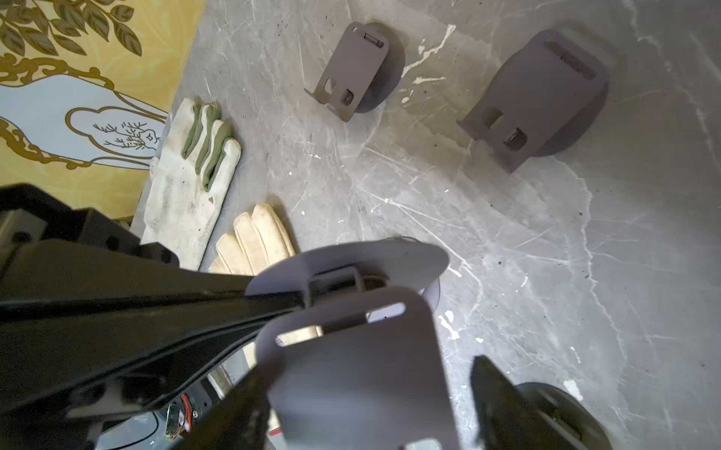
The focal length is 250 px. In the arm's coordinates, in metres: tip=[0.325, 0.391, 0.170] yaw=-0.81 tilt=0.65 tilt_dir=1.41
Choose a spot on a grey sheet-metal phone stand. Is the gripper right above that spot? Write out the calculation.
Grey sheet-metal phone stand: pixel (539, 105)
Going straight down, the gripper lands at: (440, 291)
Gap right in the picture ≈ 0.076 m
Gap up in the picture ≈ 0.140 m
Picture right, in the arm's axes = (cos(yaw), sin(yaw)) = (cos(-0.81), sin(-0.81)) = (0.689, -0.724)
Picture up, in the arm's axes = (-sin(yaw), cos(yaw)) = (0.724, 0.689)
Move = gap right × picture right + gap up × picture up = 0.076 × (0.689, -0.724) + 0.140 × (0.724, 0.689) = (0.154, 0.041) m
Goal = tip + move = (0.325, 0.391) + (0.154, 0.041) = (0.479, 0.432) m
Length of the move = √(0.154² + 0.041²) = 0.159 m
Lined up (within 0.02 m)? 0.159 ≥ 0.02, so no
